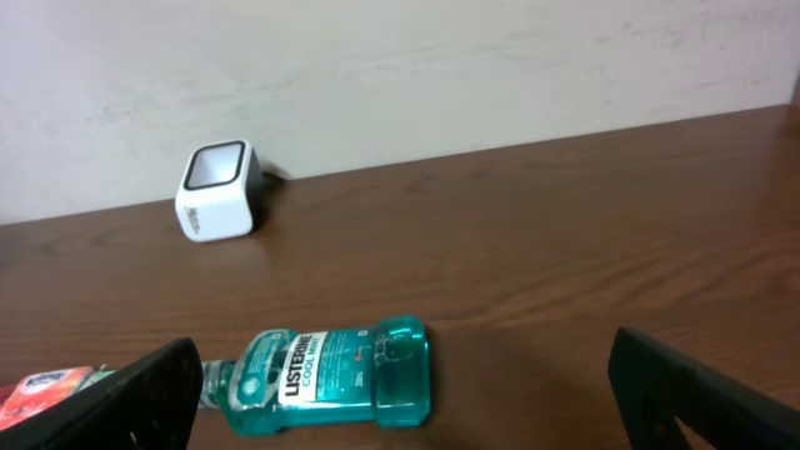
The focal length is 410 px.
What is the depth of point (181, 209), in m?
0.472
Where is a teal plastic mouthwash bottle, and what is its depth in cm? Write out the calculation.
Pixel: (340, 375)
Edges: (312, 333), (318, 424)
Apparent span = sqrt((318 - 312)^2 + (424 - 333)^2) = 91 px
Physical span: about 5.9 cm
Distance from the camera = focal length * physical span / apparent span = 410 * 5.9 / 91 = 26.6 cm
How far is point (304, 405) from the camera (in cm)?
24.6
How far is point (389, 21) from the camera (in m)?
0.504
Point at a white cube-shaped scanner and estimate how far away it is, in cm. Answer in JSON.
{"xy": [218, 199], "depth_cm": 46.7}
